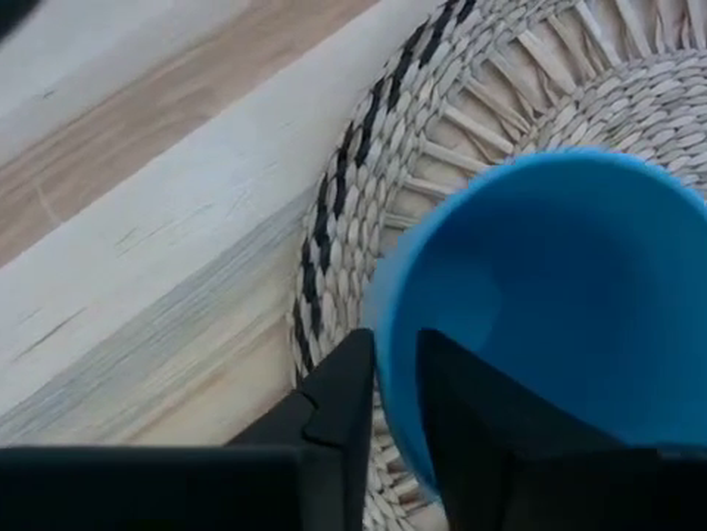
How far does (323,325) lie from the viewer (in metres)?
0.187

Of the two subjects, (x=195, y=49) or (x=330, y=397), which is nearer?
(x=330, y=397)

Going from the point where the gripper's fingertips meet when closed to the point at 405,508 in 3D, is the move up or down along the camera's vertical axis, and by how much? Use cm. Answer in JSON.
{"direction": "down", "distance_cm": 7.9}

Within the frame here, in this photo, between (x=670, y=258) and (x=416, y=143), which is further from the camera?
(x=416, y=143)

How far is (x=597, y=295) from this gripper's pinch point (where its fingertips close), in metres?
0.064

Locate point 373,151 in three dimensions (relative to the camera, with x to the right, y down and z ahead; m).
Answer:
(0.008, -0.045, 0.190)

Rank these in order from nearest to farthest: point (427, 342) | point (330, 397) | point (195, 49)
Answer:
point (330, 397), point (427, 342), point (195, 49)

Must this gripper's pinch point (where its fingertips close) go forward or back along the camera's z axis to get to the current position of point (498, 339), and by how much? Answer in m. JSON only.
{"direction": "forward", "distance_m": 0.056}

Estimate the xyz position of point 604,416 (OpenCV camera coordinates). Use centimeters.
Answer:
(6.4, 3.9, 12.0)

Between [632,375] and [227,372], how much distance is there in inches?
5.48

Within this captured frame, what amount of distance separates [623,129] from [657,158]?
0.069 ft

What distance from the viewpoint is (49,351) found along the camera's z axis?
0.586 feet

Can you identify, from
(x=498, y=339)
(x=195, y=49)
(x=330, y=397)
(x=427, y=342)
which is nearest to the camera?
(x=330, y=397)

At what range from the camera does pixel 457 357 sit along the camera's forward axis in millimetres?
89

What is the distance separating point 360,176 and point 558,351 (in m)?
0.097

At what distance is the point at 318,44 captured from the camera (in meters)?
0.193

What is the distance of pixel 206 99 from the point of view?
18.7 centimetres

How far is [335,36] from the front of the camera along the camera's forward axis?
194mm

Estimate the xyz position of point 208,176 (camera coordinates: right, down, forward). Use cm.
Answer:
(-5.7, -3.5, 18.7)

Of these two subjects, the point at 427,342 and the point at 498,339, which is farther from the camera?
the point at 498,339

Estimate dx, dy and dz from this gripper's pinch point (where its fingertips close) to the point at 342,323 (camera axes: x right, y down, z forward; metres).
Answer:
(-0.015, 0.003, 0.079)

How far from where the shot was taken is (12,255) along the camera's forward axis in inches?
6.96

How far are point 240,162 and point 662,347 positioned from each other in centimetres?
15.3

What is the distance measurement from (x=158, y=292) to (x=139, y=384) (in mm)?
36

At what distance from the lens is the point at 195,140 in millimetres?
186

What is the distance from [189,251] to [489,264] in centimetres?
11.3

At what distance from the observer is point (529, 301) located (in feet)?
0.519
